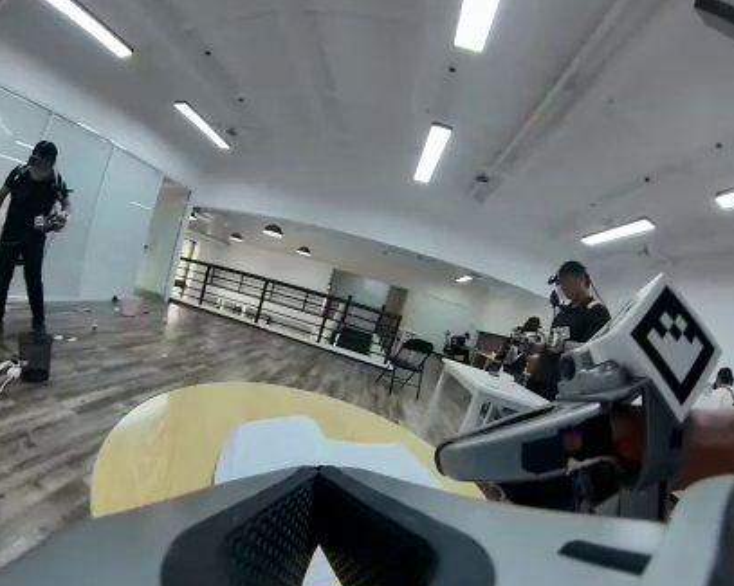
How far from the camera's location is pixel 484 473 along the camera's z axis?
0.15m

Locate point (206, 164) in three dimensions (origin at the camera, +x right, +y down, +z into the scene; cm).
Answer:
(-310.4, -272.4, 479.2)

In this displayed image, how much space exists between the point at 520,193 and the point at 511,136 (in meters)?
1.25

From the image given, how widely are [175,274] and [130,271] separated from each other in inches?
41.73

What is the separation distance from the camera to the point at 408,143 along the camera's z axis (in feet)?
13.33

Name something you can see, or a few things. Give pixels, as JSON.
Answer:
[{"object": "book", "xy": [289, 446]}]

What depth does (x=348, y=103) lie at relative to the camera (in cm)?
354.1

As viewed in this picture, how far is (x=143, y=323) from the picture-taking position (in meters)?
2.72

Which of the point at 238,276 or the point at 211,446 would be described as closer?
the point at 211,446

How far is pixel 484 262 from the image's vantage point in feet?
15.78

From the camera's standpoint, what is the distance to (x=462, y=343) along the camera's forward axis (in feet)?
18.24

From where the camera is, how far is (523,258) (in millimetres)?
4803

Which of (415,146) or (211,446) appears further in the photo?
(415,146)

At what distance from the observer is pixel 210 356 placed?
2.50m

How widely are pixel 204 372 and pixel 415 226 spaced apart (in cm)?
404.4

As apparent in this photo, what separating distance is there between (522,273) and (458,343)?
1.83 m

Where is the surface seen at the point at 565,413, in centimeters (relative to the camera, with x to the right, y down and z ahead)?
(12.6, 6.9, 14.5)

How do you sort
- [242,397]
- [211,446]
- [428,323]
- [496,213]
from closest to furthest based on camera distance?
1. [211,446]
2. [242,397]
3. [496,213]
4. [428,323]
